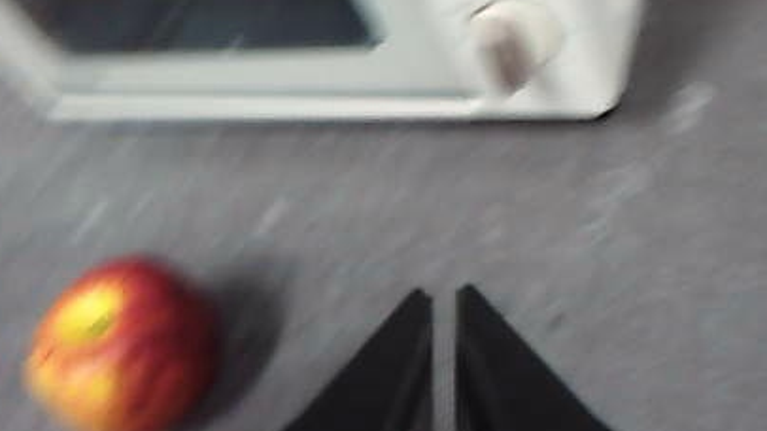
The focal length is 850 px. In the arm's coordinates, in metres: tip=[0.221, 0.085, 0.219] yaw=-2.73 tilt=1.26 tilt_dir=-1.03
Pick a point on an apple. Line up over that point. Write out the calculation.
Apple: pixel (121, 348)
Spot straight below the gripper: below the picture
Gap right in the picture ≈ -0.187 m
Gap up in the picture ≈ 0.121 m
Picture right, in the arm's axes = (cos(yaw), sin(yaw)) = (cos(-2.73), sin(-2.73)) = (-0.916, -0.400)
Picture up, in the arm's axes = (-sin(yaw), cos(yaw)) = (0.400, -0.916)
Move = gap right · picture right + gap up · picture up = -0.187 · (-0.916, -0.400) + 0.121 · (0.400, -0.916) = (0.220, -0.036) m
New position = tip + move = (0.221, 0.085) + (0.220, -0.036) = (0.441, 0.049) m
Length of the move = √(0.220² + (-0.036)²) = 0.223 m
Lined up already (within 0.02 m)? 0.223 ≥ 0.02, so no
